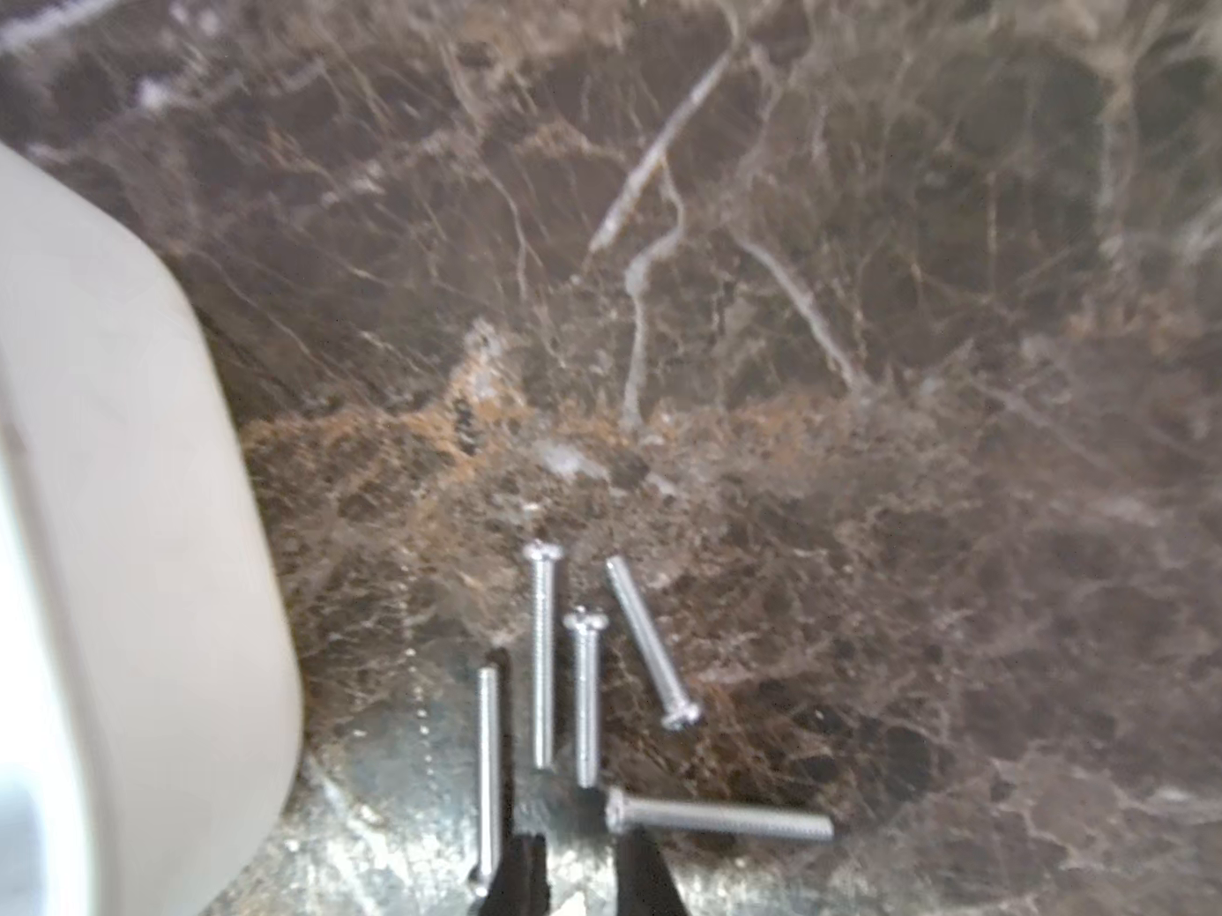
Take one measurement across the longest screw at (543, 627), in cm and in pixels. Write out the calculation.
Real span ≈ 4.3 cm
Edge pixels: (543, 541), (543, 770)
Span in pixels = 770 - 541 = 229 px
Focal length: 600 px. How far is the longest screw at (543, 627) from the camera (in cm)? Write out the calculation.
Depth = focal length · real span / span in pixels = 600 · 4.3 / 229 = 11.3 cm
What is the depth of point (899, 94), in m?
0.11
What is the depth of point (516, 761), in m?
0.13
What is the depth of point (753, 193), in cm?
11.7
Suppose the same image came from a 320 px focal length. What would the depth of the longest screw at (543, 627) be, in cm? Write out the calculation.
Depth = focal length · real span / span in pixels = 320 · 4.3 / 229 = 6.0 cm
